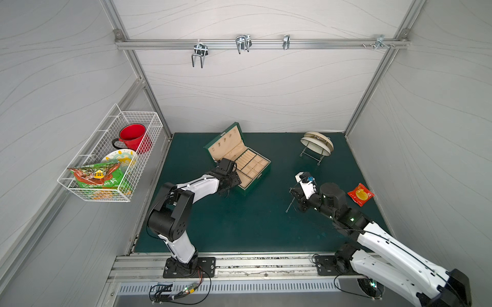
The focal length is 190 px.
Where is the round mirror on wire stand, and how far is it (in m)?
(318, 146), 0.944 m
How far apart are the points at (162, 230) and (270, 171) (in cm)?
70.5
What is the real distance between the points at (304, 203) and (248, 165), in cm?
41.6
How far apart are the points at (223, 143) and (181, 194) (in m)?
0.488
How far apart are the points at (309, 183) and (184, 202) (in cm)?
41.1
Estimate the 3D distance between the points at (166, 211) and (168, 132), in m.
0.843
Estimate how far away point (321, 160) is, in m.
1.075
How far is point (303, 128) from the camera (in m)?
1.241
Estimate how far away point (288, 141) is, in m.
1.077
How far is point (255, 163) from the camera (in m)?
1.029
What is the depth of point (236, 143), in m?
1.053
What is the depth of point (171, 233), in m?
0.464
